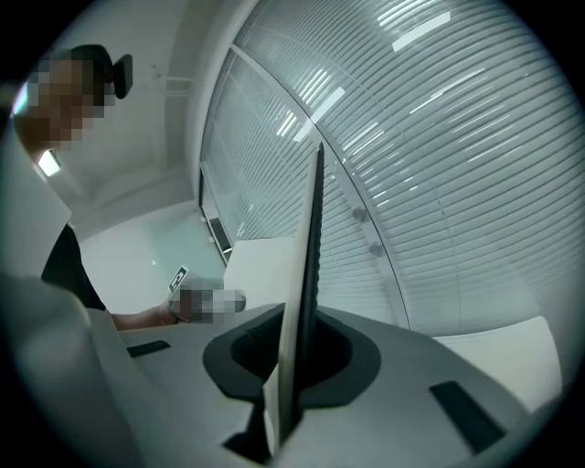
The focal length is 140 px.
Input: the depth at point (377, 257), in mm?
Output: Maybe 357 millimeters.
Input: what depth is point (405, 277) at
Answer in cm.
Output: 31.6 centimeters or so.
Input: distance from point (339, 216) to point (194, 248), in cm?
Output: Around 213.3 centimeters.
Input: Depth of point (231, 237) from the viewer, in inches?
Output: Point (231, 237) sits about 47.2 inches away.
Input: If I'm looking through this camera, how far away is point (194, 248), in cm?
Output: 178.6 centimeters or so.
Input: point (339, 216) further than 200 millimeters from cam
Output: yes
